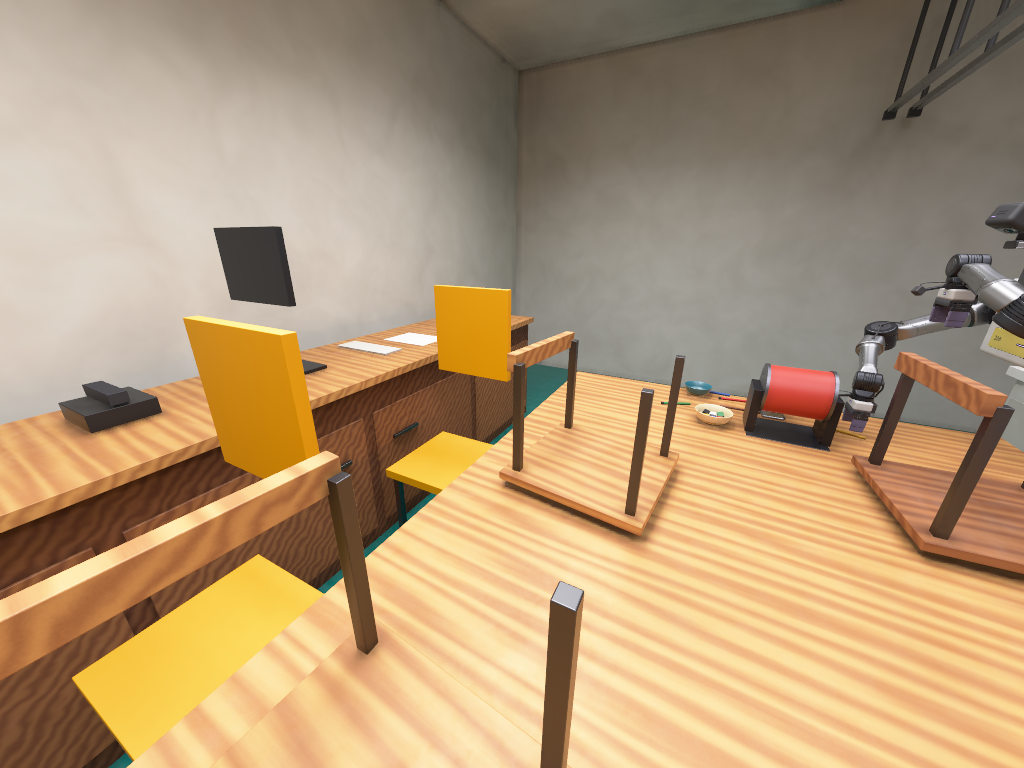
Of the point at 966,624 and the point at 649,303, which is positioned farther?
the point at 649,303

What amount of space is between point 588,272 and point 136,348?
382.2 centimetres

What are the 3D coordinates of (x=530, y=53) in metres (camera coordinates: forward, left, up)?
(3.623, -0.180, 3.208)

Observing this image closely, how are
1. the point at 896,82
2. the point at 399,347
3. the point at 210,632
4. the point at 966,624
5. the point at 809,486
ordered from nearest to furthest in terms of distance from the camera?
the point at 966,624 → the point at 210,632 → the point at 809,486 → the point at 399,347 → the point at 896,82

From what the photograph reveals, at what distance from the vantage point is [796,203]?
10.750 feet

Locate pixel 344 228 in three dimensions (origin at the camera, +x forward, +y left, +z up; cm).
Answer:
(245.7, 110.2, 102.4)

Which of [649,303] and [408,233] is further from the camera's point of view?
[649,303]

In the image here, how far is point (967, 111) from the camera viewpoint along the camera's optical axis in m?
2.699

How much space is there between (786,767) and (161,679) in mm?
1271

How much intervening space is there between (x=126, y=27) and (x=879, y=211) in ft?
15.728

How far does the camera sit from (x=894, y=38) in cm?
275.2

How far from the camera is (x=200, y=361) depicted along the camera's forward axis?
0.970 m

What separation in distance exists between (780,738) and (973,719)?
315mm

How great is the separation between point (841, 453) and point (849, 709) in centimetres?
100.8

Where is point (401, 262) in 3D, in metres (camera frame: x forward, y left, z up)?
(2.954, 0.874, 0.961)

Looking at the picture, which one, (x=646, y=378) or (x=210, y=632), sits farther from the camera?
(x=646, y=378)

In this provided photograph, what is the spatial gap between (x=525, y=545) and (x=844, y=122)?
418.8 cm

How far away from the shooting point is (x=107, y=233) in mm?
1511

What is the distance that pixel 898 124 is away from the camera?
2868mm

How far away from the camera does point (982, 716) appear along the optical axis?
0.577 metres

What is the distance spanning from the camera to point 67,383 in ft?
4.862

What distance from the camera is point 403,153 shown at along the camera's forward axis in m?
2.790

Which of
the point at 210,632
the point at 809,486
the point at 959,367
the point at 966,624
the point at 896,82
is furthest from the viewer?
the point at 959,367
